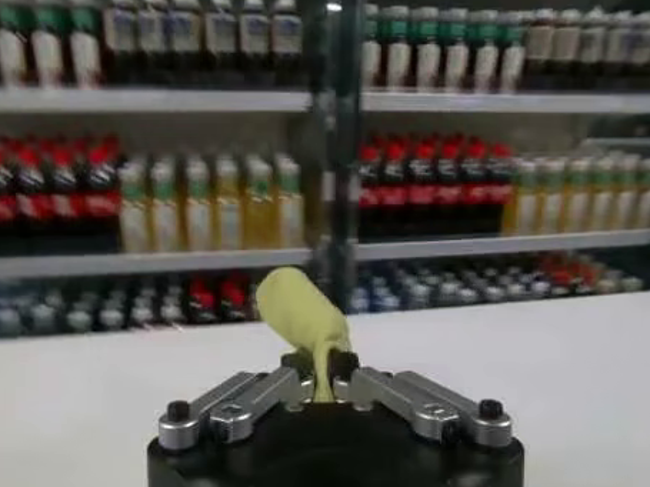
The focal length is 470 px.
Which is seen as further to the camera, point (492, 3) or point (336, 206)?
point (492, 3)

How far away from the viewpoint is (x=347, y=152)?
1003mm

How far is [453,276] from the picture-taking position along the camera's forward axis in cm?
142.2

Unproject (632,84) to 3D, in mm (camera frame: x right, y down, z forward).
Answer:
(805, -417, 1277)

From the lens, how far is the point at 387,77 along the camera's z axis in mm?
1116

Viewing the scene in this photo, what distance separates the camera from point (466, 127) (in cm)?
150.9

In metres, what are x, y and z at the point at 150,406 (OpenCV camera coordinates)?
(-0.172, 0.160, 0.450)

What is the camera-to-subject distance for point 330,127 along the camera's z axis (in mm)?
979

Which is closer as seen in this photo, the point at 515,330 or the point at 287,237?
the point at 515,330

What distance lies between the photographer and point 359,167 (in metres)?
1.029

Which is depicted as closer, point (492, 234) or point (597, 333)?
point (597, 333)

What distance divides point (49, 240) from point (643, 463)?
109.6 cm

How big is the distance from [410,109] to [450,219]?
0.309 metres

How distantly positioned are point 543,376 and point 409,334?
0.156 metres

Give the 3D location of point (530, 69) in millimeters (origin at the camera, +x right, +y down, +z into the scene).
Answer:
(511, -435, 1198)

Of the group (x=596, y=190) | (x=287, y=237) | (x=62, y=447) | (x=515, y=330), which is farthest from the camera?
(x=596, y=190)

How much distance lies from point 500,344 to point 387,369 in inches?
6.35

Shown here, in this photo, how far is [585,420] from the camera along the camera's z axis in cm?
47.4

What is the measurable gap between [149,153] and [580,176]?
1181 mm

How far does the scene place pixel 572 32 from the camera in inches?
46.33

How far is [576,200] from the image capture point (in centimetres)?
130.0

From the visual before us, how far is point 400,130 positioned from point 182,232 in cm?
74.1

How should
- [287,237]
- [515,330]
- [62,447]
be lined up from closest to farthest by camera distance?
[62,447] < [515,330] < [287,237]
